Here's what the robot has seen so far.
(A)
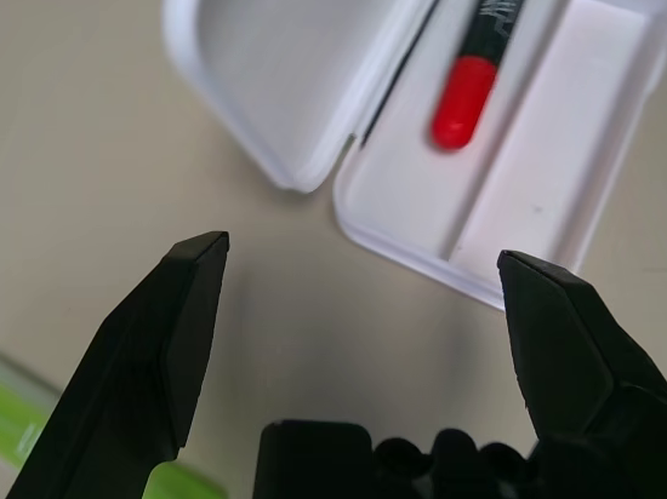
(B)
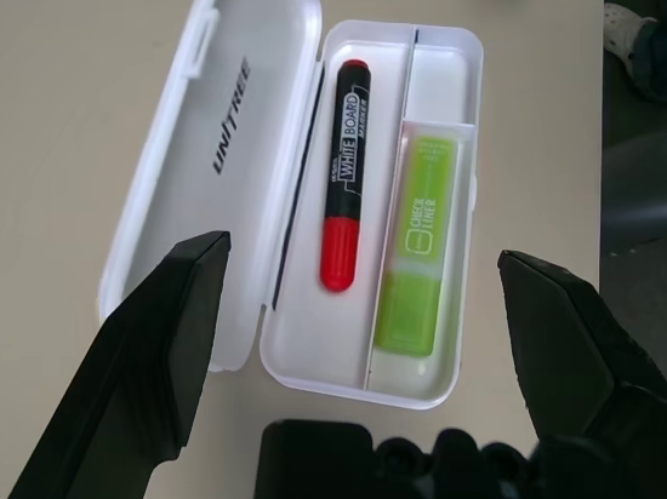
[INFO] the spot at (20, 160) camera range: 27.2 cm.
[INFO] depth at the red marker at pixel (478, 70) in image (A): 17.3 cm.
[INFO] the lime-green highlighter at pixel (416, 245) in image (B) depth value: 22.0 cm.
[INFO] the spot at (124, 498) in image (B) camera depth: 7.5 cm.
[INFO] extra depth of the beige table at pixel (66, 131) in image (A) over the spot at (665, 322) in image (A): 4.2 cm.
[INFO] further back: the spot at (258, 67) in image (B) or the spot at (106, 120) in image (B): The spot at (106, 120) in image (B).
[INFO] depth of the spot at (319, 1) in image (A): 14.4 cm.
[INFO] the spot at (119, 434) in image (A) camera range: 7.3 cm.
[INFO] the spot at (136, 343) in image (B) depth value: 8.0 cm.
